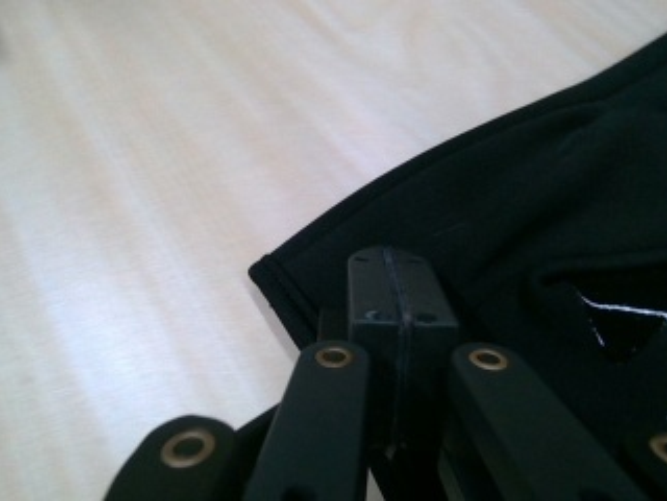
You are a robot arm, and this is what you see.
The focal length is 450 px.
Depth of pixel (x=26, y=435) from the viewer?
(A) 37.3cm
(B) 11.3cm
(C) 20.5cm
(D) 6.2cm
B

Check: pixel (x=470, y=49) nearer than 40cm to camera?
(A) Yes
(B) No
A

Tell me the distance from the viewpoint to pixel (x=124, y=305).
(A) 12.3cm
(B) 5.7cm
A

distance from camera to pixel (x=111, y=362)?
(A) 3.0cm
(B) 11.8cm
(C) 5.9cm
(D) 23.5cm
B

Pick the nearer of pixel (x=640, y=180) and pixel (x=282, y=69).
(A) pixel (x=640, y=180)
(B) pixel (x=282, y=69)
A

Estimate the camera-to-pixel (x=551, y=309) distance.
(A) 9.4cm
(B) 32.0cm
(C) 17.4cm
A

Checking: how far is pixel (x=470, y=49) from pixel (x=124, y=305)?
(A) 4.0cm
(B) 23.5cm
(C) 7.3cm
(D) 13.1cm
D

